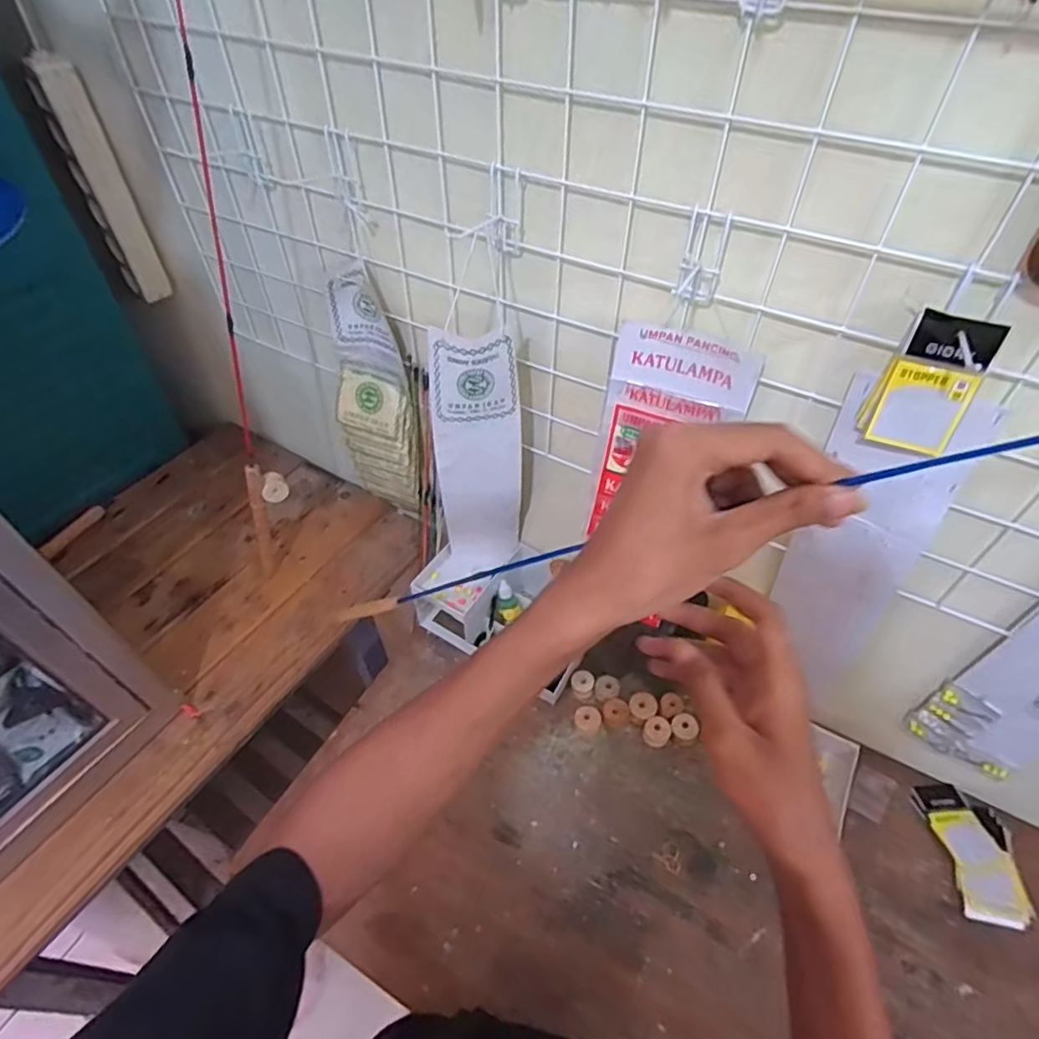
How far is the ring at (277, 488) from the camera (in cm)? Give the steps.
Edges: (274, 471), (274, 504)
True span ≈ 4.0 cm
Span in the image = 504 - 471 = 33 px
Focal length ≈ 610 px
Depth = focal length · true span / span in the image = 610 · 4.0 / 33 = 73.9 cm
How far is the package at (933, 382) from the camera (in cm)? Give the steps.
Edges: (962, 316), (890, 449)
True span ≈ 10.5 cm
Span in the image = √((962 - 890)² + (449 - 316)²) = 151 px
Depth = focal length · true span / span in the image = 610 · 10.5 / 151 = 42.4 cm
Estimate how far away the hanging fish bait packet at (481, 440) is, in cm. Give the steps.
Edges: (452, 334), (468, 575)
True span ≈ 27.4 cm
Span in the image = √((468 - 452)² + (575 - 334)²) = 242 px
Depth = focal length · true span / span in the image = 610 · 27.4 / 242 = 69.1 cm
